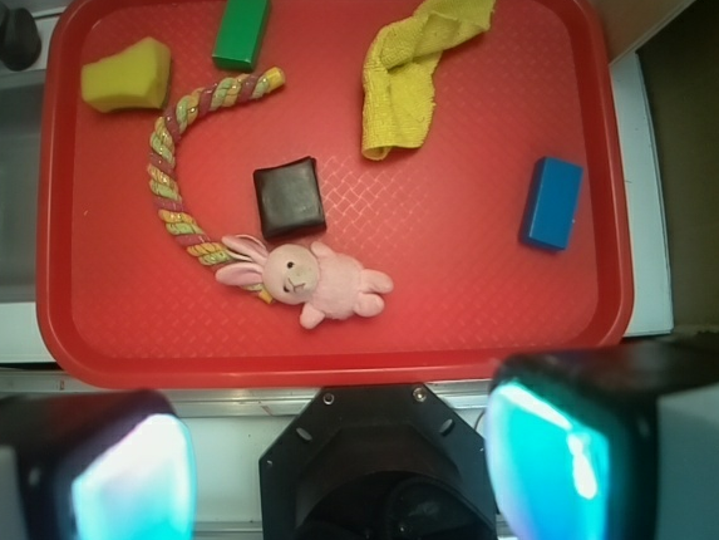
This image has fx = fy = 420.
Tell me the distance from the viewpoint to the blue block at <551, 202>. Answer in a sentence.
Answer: The depth of the blue block at <551, 202> is 11.5 in.
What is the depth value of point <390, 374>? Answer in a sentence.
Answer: The depth of point <390, 374> is 10.9 in.
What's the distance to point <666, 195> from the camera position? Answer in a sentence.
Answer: The distance between the camera and point <666, 195> comes out to 12.4 in.
